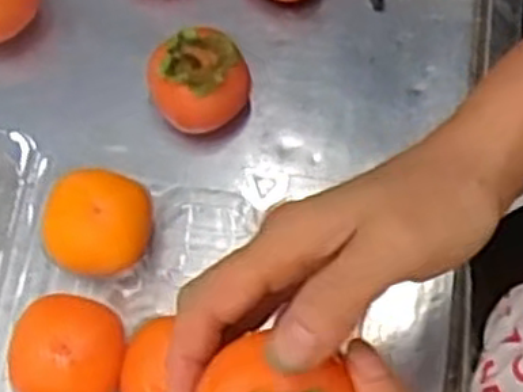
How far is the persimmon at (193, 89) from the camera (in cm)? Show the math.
Edge pixels: (199, 26), (199, 139)
True size ≈ 6.2 cm
Size in the image = 139 − 26 = 113 px
Focal length ≈ 920 px
Distance = focal length × true size ÷ size in the image = 920 × 6.2 ÷ 113 = 50.5 cm
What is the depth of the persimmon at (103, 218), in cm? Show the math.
Edge pixels: (40, 226), (153, 225)
True size ≈ 5.9 cm
Size in the image = √((153 − 40)² + (226 − 225)²) = 113 px
Distance = focal length × true size ÷ size in the image = 920 × 5.9 ÷ 113 = 48.0 cm
